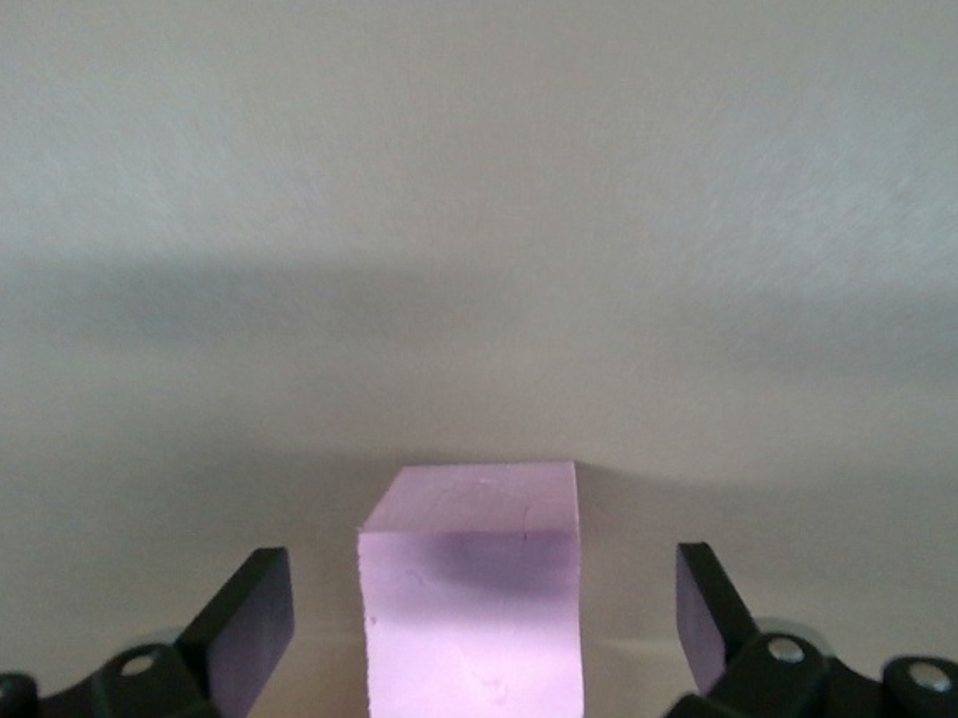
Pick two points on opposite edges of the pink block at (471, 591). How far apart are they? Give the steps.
True size ≈ 6.0 cm
Edge pixels: (362, 594), (578, 589)
Size in pixels = √((578 - 362)² + (594 - 589)²) = 216 px
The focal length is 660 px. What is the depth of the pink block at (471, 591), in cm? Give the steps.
Depth = focal length × true size / size in pixels = 660 × 6.0 / 216 = 18.3 cm
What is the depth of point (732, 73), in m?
0.23
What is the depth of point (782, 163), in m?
0.23
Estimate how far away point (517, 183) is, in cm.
23.4
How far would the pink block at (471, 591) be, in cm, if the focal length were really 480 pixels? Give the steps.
Depth = focal length × true size / size in pixels = 480 × 6.0 / 216 = 13.3 cm
